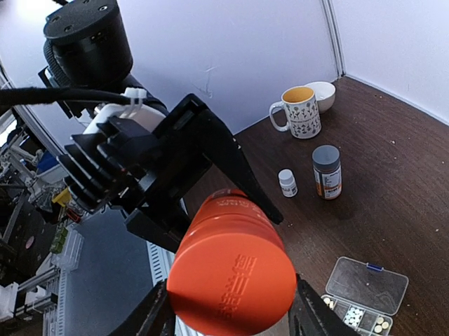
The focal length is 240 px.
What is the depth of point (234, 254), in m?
0.079
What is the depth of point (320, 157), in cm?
40.7
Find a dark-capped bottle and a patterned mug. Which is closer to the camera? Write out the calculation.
Dark-capped bottle: pixel (327, 171), depth ≈ 40.2 cm
Patterned mug: pixel (300, 112), depth ≈ 55.4 cm
Comparison: 40.2 < 55.4
Answer: dark-capped bottle
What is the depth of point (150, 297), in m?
0.077
